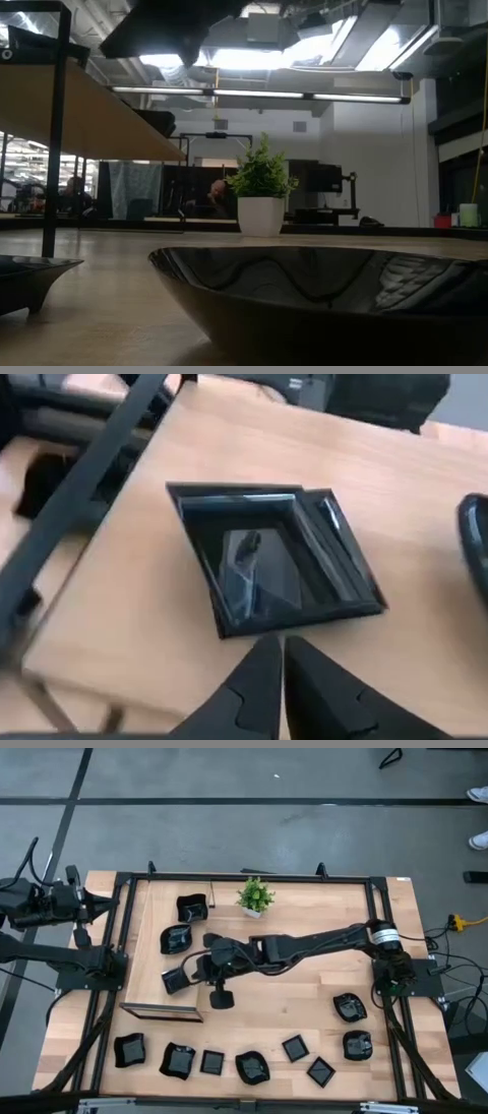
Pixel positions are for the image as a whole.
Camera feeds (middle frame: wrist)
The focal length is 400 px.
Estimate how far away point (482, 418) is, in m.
2.027
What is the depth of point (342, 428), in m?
0.233
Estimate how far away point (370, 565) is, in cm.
18.0
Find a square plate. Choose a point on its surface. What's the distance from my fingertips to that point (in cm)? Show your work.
Where the fingertips would meet: at (279, 659), depth ≈ 10.9 cm
Square plate: at (273, 558), depth ≈ 16.0 cm
Ahead = object depth - fingertip depth = 16.0 - 10.9 = 5.1 cm
Right of the fingertips ≈ 0.2 cm
Down from the fingertips ≈ -3.2 cm
Straight-line distance = √(ahead² + right² + down²) = √(5.1² + 0.2² + (-3.2)²) = 6.0 cm
